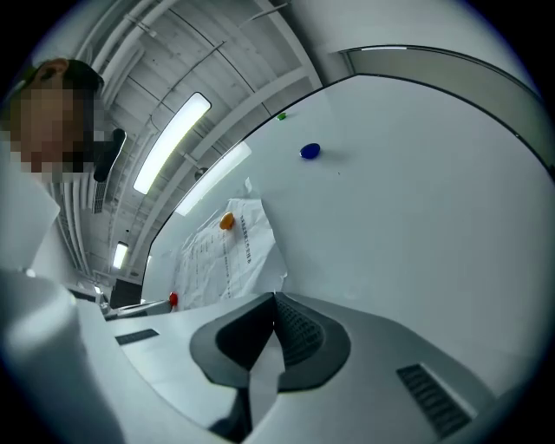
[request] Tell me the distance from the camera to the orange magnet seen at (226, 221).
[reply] It's 18.4 cm away.
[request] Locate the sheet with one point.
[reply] (221, 251)
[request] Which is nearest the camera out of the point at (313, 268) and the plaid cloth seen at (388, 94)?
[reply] The camera can't see the plaid cloth from here.
